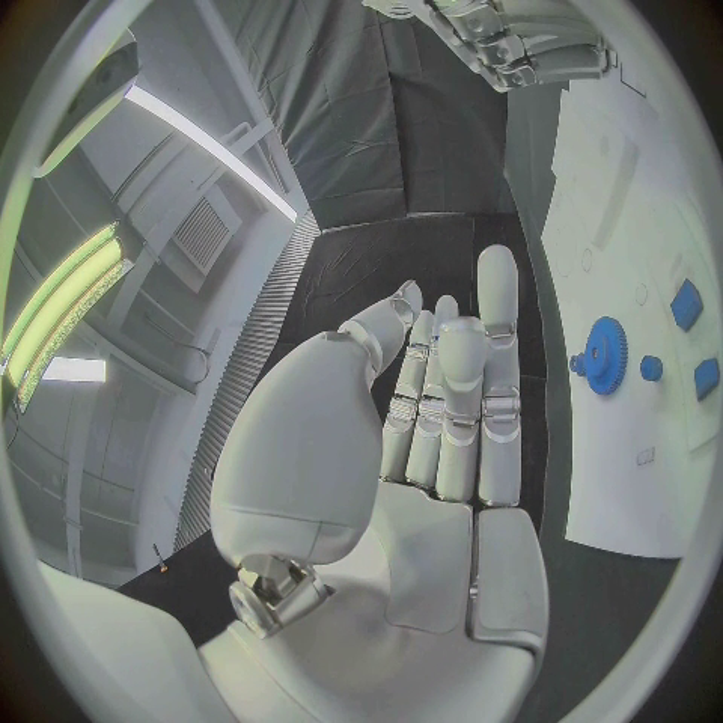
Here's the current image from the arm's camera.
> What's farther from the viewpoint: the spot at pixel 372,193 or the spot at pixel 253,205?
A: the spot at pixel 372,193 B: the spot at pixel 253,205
B
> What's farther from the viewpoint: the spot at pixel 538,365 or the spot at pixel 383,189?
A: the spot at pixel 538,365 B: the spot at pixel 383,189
B
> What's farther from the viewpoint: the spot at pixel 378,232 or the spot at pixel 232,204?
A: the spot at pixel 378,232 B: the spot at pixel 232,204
B
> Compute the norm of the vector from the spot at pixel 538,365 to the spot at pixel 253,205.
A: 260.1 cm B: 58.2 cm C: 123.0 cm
A
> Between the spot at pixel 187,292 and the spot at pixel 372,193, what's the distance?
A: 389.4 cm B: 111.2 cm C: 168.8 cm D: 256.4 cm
C
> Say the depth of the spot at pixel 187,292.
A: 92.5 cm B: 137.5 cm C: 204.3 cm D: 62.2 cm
B
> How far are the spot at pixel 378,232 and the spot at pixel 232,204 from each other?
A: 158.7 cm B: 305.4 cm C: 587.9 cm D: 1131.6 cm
A
